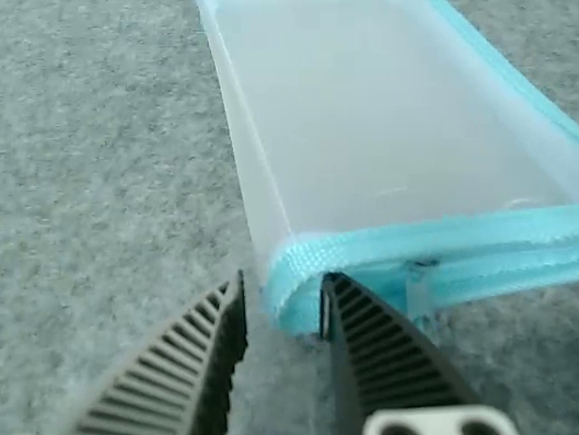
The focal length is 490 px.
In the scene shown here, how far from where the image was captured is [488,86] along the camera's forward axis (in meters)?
0.216

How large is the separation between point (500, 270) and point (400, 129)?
76mm

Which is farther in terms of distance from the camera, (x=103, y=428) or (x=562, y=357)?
(x=562, y=357)

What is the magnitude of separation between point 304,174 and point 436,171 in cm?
5.2

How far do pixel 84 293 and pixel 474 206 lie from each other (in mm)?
153

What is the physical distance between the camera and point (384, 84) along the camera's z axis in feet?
0.719

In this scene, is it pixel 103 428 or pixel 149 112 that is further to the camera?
pixel 149 112

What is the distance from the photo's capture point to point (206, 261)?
198mm

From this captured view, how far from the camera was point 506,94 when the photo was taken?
0.211m

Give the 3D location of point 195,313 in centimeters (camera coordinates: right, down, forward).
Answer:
(-2.0, 2.0, 10.6)

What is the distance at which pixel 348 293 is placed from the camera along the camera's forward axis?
116mm

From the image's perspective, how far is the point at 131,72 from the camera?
9.85 inches

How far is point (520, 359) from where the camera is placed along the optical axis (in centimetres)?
17.1

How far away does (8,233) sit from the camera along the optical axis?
21.2 cm

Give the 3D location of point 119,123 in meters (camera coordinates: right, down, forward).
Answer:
(-0.080, -0.044, 0.235)

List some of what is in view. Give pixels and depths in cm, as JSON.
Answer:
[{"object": "pouch", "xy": [390, 110], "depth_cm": 21.1}]

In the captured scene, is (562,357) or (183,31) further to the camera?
(183,31)
